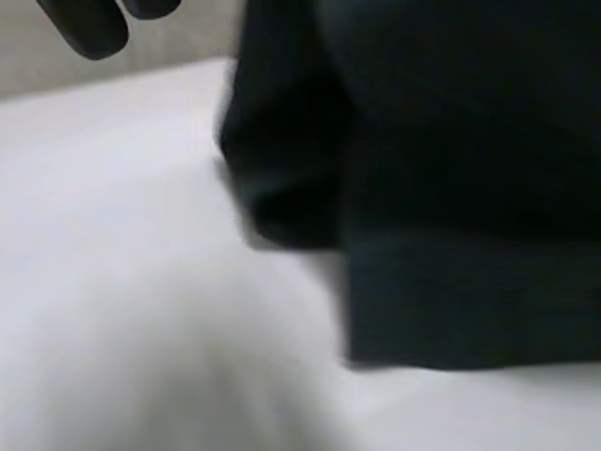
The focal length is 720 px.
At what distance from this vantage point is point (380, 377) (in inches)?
9.51

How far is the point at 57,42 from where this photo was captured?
664 mm

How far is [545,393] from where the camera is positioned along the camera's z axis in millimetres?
224

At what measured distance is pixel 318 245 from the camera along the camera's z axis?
32.5cm

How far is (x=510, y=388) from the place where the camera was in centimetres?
22.9

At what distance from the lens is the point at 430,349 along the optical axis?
24.2 centimetres
